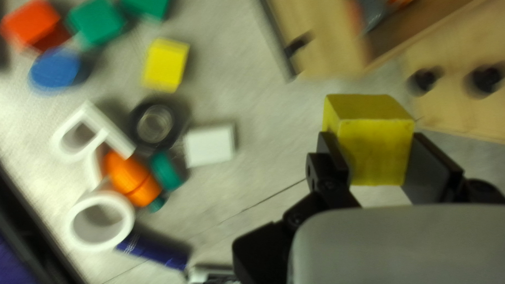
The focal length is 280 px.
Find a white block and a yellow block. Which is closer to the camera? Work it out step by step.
White block: pixel (210, 146), depth ≈ 32.8 cm
Yellow block: pixel (376, 149), depth ≈ 14.7 cm
Depths: 14.7 < 32.8
Answer: yellow block
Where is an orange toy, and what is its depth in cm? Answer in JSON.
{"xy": [131, 178], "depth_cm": 30.5}
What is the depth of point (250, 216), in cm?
39.0
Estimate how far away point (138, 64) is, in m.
0.312
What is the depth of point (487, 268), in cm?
6.4
